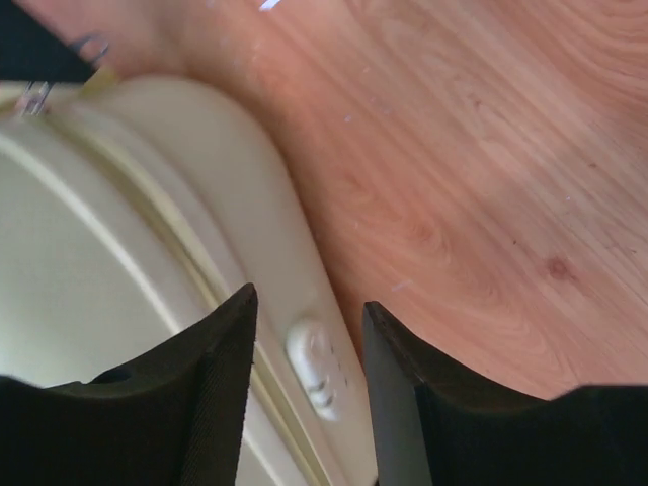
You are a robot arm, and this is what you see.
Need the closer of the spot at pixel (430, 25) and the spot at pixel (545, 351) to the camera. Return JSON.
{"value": "spot at pixel (430, 25)"}
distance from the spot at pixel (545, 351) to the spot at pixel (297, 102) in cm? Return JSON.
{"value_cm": 21.8}
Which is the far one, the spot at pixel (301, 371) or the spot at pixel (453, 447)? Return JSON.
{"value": "spot at pixel (301, 371)"}
